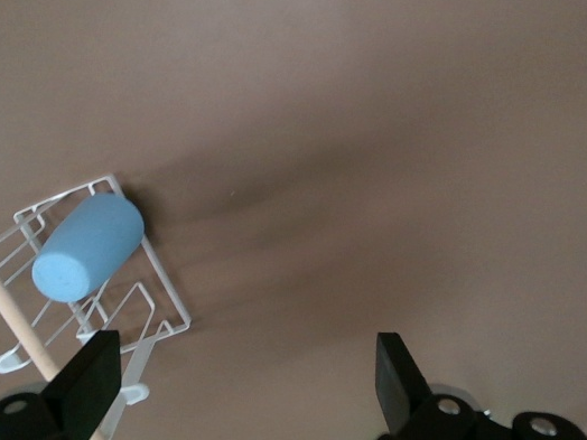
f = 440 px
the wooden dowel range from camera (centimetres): 37.8
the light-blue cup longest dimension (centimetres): 13.0
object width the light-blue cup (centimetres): 6.9
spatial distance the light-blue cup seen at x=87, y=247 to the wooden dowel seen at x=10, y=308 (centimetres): 8.1
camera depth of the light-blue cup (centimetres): 39.5
